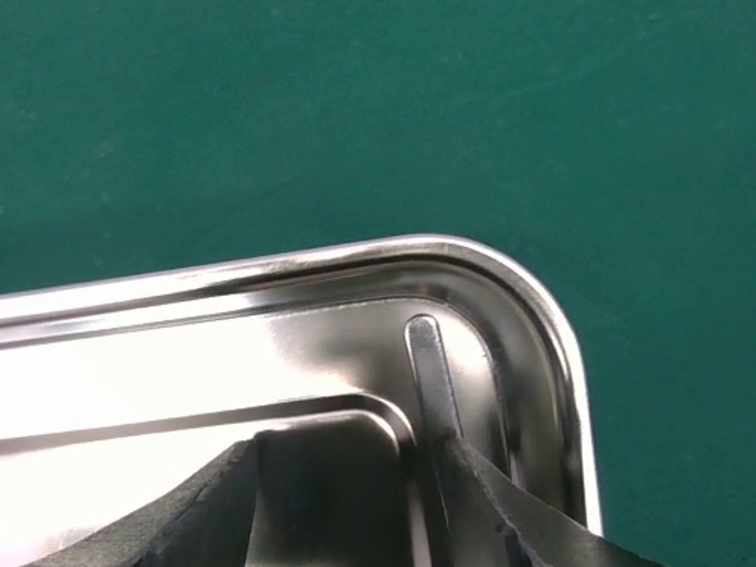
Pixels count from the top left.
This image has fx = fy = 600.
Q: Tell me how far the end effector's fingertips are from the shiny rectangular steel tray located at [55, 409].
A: 3 inches
